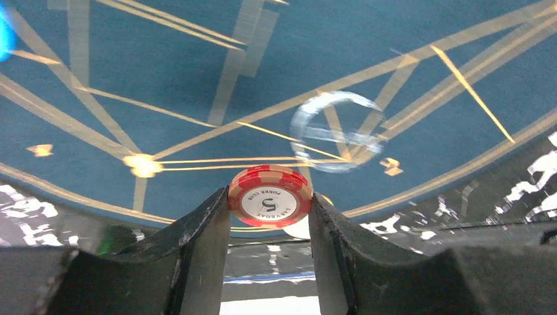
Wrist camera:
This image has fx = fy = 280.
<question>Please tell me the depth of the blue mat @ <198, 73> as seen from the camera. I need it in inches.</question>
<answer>Depth: 7.0 inches.</answer>
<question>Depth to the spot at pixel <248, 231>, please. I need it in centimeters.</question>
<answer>Approximately 28.1 centimeters.</answer>
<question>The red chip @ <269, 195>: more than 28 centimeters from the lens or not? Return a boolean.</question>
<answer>false</answer>
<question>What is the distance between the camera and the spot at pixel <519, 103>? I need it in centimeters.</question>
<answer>19.4 centimeters from the camera.</answer>
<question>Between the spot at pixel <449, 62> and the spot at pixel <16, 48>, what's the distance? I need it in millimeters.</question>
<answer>Looks like 261 millimeters.</answer>
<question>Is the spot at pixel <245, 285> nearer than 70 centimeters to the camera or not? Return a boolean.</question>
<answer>true</answer>
